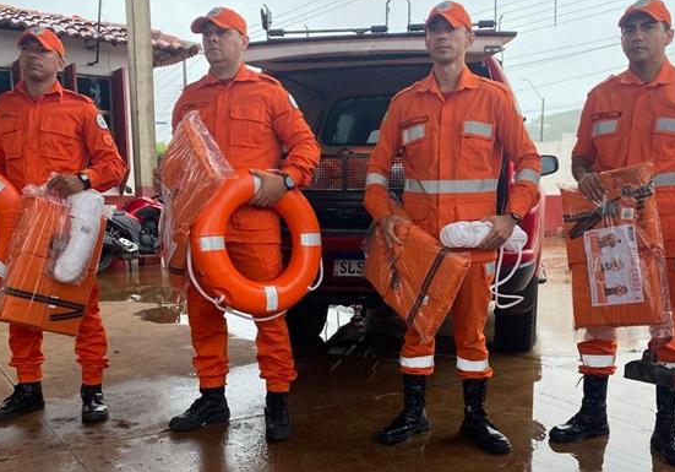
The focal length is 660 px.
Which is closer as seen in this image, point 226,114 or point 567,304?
point 226,114

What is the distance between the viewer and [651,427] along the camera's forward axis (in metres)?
3.09

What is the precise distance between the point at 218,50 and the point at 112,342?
2625mm

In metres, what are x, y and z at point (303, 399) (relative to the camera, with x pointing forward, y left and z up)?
(3.52, 0.18, -0.87)

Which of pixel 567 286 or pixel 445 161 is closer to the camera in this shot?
pixel 445 161

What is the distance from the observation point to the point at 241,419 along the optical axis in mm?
3221

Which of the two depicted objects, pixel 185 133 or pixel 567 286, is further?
pixel 567 286

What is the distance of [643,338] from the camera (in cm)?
428

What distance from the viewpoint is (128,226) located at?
301 inches

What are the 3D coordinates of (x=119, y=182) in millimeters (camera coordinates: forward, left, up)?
(3292, 1088, 269)

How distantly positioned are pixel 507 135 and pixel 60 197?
203 cm

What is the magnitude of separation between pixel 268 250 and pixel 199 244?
337 millimetres

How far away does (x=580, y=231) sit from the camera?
2816 millimetres

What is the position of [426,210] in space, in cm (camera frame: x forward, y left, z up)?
(287, -39, 11)

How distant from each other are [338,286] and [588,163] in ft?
4.73

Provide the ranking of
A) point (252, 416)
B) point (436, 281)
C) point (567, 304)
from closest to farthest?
1. point (436, 281)
2. point (252, 416)
3. point (567, 304)

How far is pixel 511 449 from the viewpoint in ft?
9.28

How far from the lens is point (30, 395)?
131 inches

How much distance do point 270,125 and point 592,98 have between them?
1.44m

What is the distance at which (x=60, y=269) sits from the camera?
9.64ft

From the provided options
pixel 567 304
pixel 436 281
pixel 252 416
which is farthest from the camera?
pixel 567 304

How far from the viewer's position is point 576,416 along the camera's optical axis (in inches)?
118

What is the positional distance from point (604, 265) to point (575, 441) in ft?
2.68
